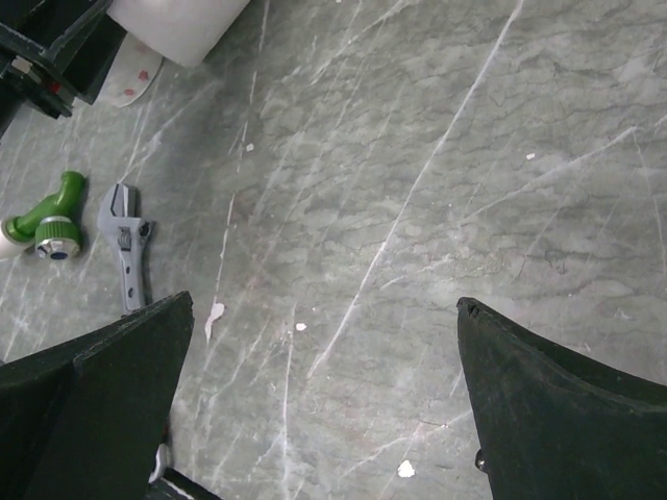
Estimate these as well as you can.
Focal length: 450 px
> Left/right offset of the green fitting seen at (x=46, y=224) with respect to the end effector? Measure in centimeters. Answer in a sentence.
In the left-right direction, the green fitting seen at (x=46, y=224) is displaced from the claw by 27.9cm left.
> Forward distance along the gripper's pointing direction, fingertips to the green fitting seen at (x=46, y=224)? Measure in centimeters. Answer in a sentence.
The remaining forward travel before the fingers are even with the green fitting seen at (x=46, y=224) is 21.6cm.
